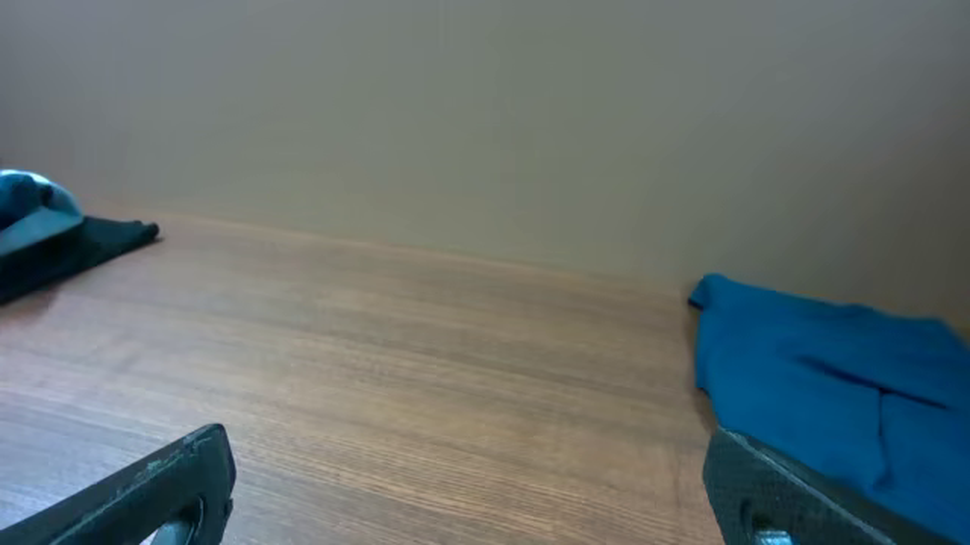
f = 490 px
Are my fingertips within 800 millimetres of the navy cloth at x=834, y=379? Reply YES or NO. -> YES.
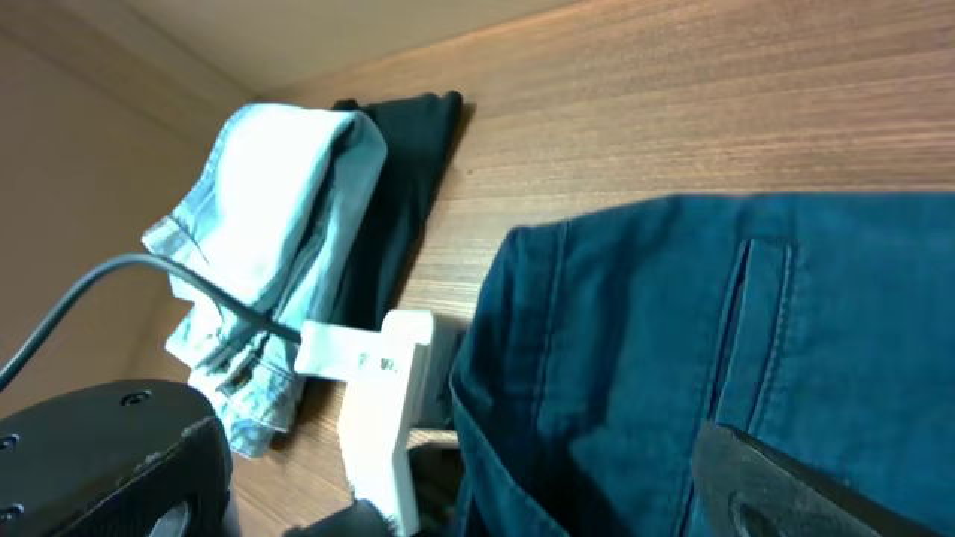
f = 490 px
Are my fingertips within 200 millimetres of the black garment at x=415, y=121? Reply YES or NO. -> NO.
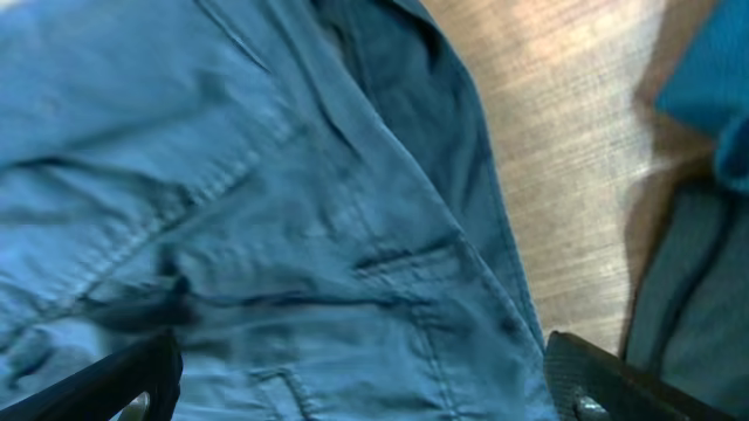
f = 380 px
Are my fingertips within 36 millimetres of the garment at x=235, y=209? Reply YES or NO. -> NO.
